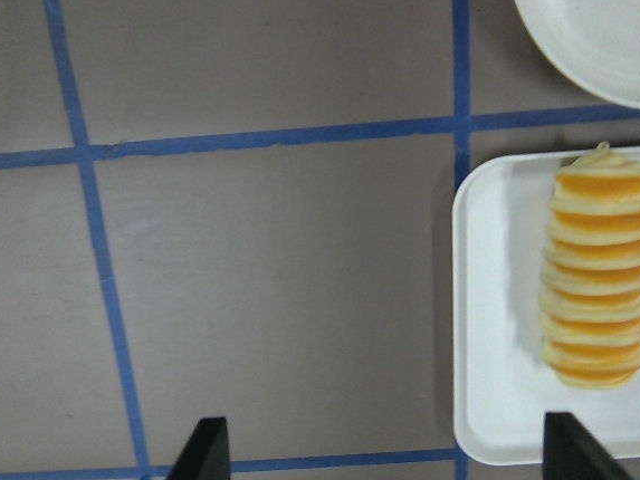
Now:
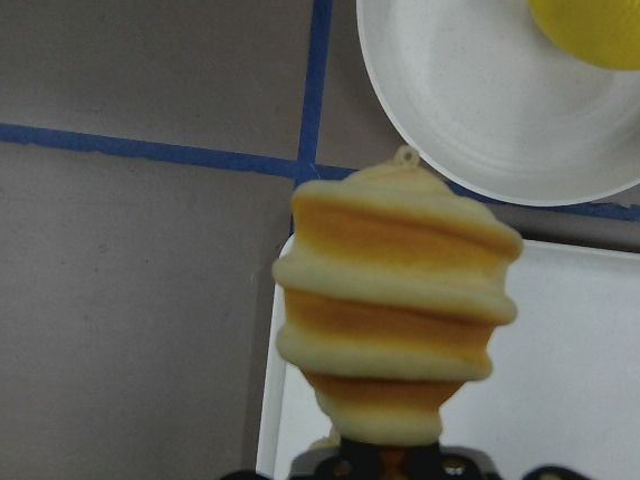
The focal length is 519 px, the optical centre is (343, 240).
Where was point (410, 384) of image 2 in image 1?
moved
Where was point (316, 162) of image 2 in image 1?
[471, 113]
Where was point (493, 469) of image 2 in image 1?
on the gripper
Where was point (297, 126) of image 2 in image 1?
[450, 84]
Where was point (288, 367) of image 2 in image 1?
[469, 306]
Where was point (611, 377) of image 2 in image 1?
out of view
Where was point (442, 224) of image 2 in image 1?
out of view
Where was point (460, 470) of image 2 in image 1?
on the gripper
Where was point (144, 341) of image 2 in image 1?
[339, 304]
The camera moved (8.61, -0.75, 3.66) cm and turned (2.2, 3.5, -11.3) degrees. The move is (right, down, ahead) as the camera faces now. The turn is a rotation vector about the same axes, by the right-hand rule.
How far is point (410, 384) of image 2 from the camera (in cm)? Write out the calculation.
In image 1: it moved, so can't triangulate
Depth by eye ≈ 12.8 cm
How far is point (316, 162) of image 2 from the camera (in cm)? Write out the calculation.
In image 1: (471, 113)
Lens distortion: small
With the camera's turn undone = (471, 113) rotated by (-2.2, -3.5, 11.3) degrees = (457, 159)
Parallax in x = 457 - 316 = 141 px
Pixels from centre = 457 - 343 = 114 px
Depth = (focal length * move right - pixels from centre * move ahead) / parallax = (519 * 8.61 - 114 * 3.66) / 141 = (4468.59 - 417.24) / 141 = 4051.35 / 141 = 28.7 cm
